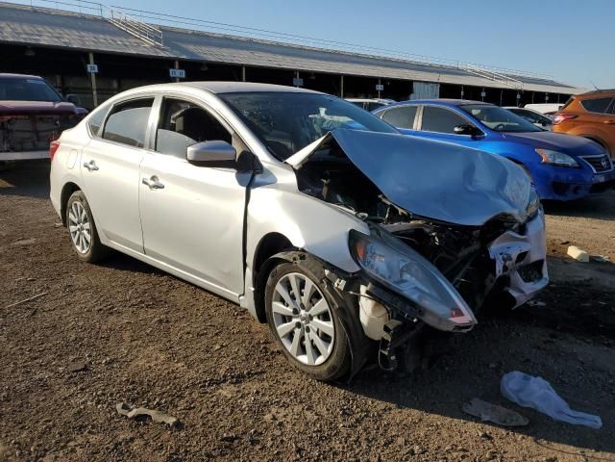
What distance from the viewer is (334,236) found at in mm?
2822

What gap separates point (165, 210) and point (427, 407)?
7.50ft

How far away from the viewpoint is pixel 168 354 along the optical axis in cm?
338

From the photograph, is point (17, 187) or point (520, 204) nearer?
point (520, 204)

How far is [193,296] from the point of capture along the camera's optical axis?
4289mm

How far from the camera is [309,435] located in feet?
8.52

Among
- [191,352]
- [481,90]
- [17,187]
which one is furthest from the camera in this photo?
[481,90]

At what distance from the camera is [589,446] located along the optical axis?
250cm

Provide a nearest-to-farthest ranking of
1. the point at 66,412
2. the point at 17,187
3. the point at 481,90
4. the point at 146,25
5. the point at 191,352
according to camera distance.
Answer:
the point at 66,412 → the point at 191,352 → the point at 17,187 → the point at 146,25 → the point at 481,90

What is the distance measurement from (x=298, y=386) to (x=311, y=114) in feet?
7.06

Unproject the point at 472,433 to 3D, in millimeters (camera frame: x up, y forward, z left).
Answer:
(-1009, 2605, -822)

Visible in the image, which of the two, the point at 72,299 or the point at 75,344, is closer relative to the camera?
the point at 75,344

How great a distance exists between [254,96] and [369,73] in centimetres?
3457

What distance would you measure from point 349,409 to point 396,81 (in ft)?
131

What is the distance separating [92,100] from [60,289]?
27.8 m

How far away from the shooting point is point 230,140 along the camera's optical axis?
3.72 meters

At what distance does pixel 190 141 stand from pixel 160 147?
0.94 feet

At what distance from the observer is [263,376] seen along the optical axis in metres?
3.11

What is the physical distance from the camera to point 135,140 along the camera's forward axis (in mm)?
4367

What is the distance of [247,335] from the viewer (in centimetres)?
363

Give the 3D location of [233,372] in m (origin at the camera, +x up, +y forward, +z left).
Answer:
(-0.86, 3.16, 0.45)

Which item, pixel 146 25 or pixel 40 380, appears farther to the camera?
pixel 146 25

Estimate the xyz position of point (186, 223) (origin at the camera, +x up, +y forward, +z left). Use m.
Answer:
(0.05, 3.71, 0.86)
